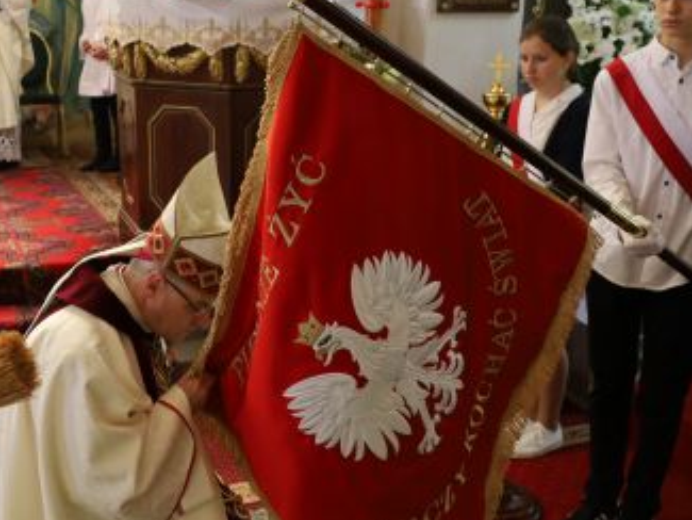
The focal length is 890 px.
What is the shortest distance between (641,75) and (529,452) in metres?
1.58

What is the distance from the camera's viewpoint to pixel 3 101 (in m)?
6.57

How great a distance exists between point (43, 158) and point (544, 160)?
259 inches

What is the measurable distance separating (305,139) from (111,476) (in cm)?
79

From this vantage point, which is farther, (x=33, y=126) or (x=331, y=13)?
(x=33, y=126)

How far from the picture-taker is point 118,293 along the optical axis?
1.91 metres

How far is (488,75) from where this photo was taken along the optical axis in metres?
5.11

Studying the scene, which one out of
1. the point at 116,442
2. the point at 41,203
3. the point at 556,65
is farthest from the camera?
the point at 41,203

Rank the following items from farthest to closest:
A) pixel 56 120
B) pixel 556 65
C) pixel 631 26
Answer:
pixel 56 120 → pixel 631 26 → pixel 556 65

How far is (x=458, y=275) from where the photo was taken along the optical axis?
1665mm

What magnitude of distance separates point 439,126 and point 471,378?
493 millimetres

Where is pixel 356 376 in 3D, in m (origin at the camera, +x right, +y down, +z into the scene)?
(0.02, 0.21, 1.59)

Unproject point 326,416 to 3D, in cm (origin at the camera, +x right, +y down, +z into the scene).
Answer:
(-4, 28, 160)

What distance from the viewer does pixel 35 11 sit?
816 cm

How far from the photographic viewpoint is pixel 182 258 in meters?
1.85

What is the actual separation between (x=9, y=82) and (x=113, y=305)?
5277mm

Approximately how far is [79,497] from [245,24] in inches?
115

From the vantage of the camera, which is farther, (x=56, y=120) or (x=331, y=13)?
(x=56, y=120)

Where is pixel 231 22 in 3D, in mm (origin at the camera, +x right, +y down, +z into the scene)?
(-555, -1141, 4231)

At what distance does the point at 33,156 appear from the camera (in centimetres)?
771

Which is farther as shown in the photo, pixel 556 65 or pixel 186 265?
pixel 556 65

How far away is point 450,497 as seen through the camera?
1.78 meters

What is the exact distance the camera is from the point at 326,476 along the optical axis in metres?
1.62
